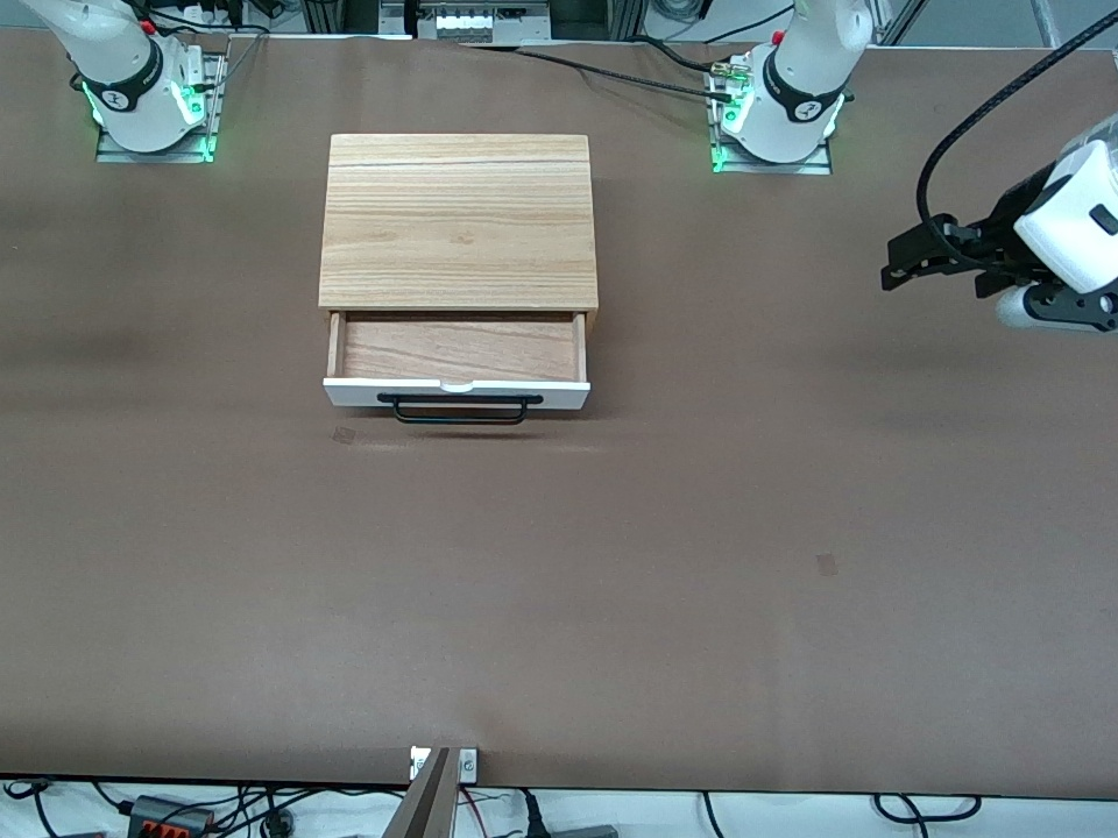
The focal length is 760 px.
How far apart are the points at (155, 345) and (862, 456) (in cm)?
106.1
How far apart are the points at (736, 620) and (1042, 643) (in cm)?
40.5
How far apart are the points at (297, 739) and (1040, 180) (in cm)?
95.5
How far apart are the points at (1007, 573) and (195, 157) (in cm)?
138.4
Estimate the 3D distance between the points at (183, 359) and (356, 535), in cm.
38.4
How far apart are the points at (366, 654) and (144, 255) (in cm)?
71.5
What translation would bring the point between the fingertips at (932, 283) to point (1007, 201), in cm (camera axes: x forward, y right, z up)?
-12.4, -2.2, 3.8
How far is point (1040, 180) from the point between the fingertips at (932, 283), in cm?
16.0
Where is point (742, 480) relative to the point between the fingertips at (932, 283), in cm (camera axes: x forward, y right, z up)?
39.7, -2.2, -21.0
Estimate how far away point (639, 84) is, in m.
1.317
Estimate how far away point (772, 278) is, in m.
1.185
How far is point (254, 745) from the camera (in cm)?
97.4
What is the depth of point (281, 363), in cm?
114.8
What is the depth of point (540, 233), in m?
0.971
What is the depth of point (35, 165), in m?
1.265
